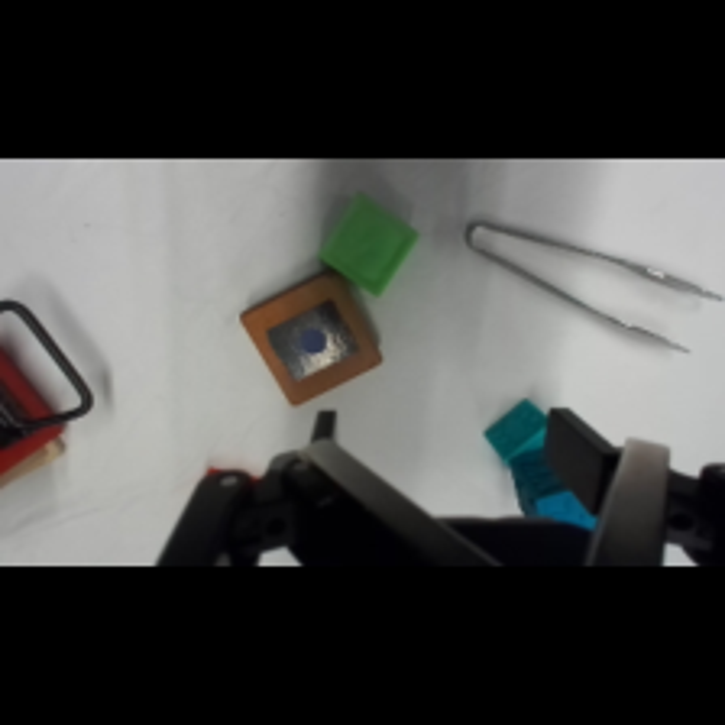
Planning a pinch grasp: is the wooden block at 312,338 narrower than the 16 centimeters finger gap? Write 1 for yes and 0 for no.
1
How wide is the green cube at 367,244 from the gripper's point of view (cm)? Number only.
5.2
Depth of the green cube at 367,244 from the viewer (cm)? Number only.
29.1
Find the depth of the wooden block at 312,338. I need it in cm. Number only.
32.2
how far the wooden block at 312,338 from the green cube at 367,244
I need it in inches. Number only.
3.4
